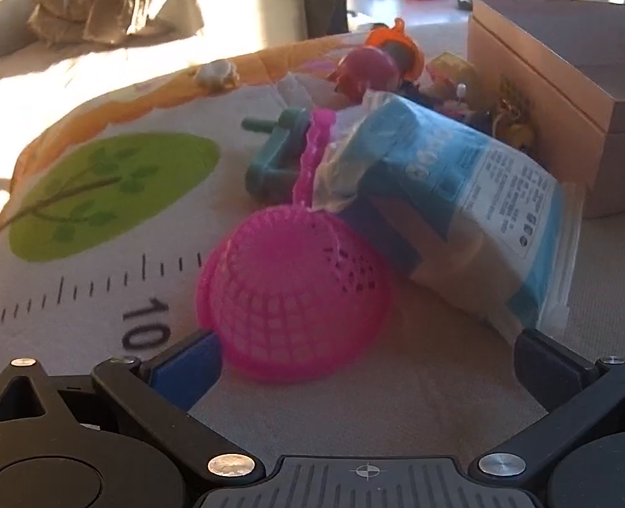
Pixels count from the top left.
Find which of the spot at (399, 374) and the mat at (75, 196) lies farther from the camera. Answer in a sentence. Between the spot at (399, 374) and the mat at (75, 196), the more distant from the lens is the mat at (75, 196).
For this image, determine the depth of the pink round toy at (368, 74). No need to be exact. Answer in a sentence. In camera coordinates, the pink round toy at (368, 74) has a depth of 0.31 meters.
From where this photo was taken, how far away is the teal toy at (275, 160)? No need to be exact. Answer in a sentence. The estimated depth of the teal toy at (275, 160) from the camera is 0.25 meters.
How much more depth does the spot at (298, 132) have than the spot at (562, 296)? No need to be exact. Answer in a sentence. The additional distance from the camera to the spot at (298, 132), beyond the spot at (562, 296), is 0.09 meters.
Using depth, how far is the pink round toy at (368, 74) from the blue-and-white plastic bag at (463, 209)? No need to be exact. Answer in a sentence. The Euclidean distance from the pink round toy at (368, 74) to the blue-and-white plastic bag at (463, 209) measures 0.19 meters.
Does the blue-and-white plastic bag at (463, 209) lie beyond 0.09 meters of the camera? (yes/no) Yes.
